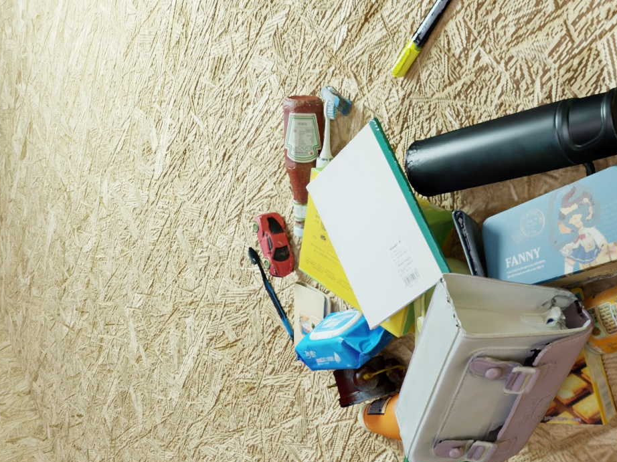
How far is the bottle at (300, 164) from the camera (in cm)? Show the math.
Edge pixels: (301, 95), (301, 237)
Real size: about 20.5 cm
Size in pixels = 237 - 95 = 142 px
Focal length: about 610 px
Distance = focal length * real size / size in pixels = 610 * 20.5 / 142 = 88.1 cm
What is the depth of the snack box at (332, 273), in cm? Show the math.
Edge pixels: (299, 253), (449, 253)
Real size: about 19.7 cm
Size in pixels = 449 - 299 = 150 px
Distance = focal length * real size / size in pixels = 610 * 19.7 / 150 = 80.1 cm
